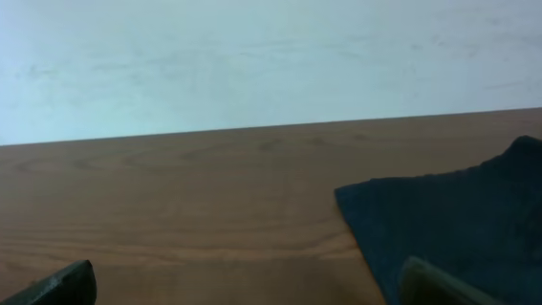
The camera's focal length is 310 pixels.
### Fingertips: closer than 13 cm to the blue cloth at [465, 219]? (yes/no)
no

